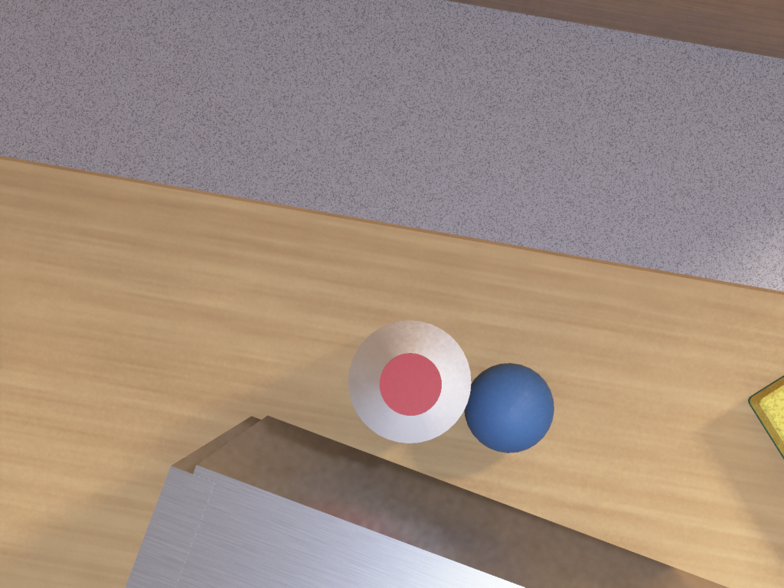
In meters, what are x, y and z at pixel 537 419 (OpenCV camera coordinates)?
(0.079, 0.068, 1.034)

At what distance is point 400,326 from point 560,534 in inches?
5.74

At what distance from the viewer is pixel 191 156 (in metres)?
1.864

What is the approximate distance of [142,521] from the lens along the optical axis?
107.7 cm

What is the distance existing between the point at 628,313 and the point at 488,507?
5.89 inches

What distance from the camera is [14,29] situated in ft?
6.124

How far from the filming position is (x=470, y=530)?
32.58 inches

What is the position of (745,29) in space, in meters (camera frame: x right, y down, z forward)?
(0.324, -0.242, 1.749)

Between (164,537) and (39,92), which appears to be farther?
(39,92)

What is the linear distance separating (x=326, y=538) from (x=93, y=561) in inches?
16.72

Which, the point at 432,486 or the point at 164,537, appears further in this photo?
the point at 432,486

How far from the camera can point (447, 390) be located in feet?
3.095

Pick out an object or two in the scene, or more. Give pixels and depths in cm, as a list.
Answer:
- bottle (409, 381): 91.6 cm

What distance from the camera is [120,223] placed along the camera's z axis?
108.0cm

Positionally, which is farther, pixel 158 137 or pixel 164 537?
pixel 158 137

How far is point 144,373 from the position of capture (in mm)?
1079

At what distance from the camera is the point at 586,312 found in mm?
1079

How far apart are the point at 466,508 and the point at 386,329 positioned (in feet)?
0.324
